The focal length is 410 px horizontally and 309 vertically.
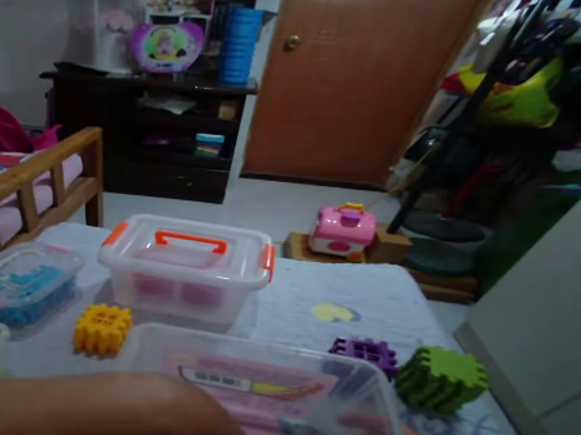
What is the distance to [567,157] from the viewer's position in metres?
1.56

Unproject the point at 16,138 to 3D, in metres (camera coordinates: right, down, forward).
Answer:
(-0.847, -0.344, 1.143)

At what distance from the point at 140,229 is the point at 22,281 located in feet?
0.55

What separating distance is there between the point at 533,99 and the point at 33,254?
5.960 ft

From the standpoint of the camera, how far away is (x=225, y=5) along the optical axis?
6.032 ft

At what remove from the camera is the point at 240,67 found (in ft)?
6.32

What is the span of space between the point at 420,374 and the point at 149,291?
0.32 metres

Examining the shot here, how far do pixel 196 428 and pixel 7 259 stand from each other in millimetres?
360

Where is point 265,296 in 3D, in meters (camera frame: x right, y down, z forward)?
(-0.036, 0.145, 0.568)

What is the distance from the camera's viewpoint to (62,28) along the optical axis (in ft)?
5.96

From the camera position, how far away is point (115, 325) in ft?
1.24

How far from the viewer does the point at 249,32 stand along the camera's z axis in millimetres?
1751

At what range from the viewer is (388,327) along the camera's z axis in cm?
56.2

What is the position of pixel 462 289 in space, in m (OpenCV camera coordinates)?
(0.569, 0.348, 1.646)

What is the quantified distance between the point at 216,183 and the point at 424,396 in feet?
5.89

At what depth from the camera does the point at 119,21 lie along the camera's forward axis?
178.5 cm

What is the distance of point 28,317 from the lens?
392 mm
